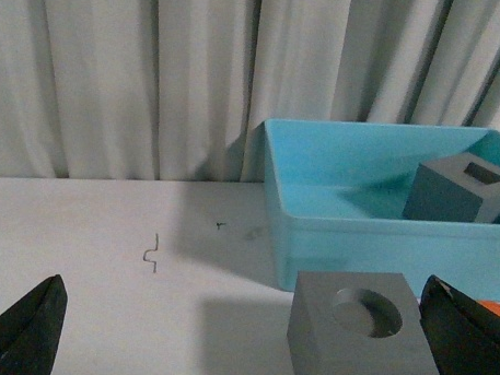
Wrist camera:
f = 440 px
Determine the lateral and vertical displacement of the end effector required to align it with the round-recess cube at (358, 361) in the gripper frame. (in millimetres)
103 millimetres to the right; 180 millimetres down

Compute the distance along the gripper's forward axis from the finger tips to the round-recess cube at (358, 361). (in millimetres)
120 millimetres

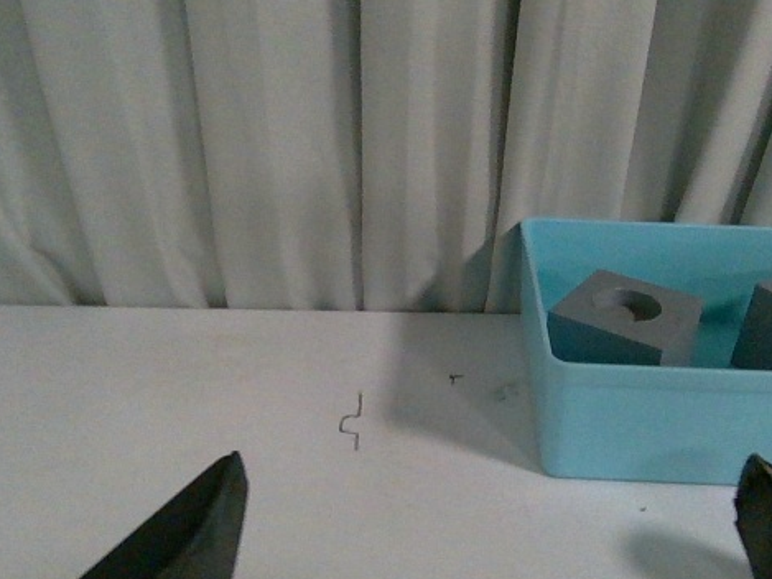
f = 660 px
Compute the distance along the gripper's forward axis from the finger tips to the box at (715, 415). (in millimetres)
257 millimetres

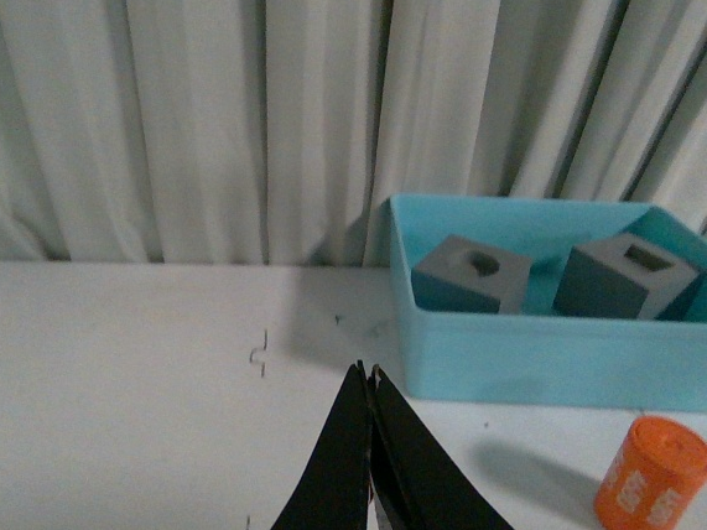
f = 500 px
Compute the distance along the gripper's forward axis from the finger tips to the cylinder at (651, 482). (in millimetres)
120 millimetres

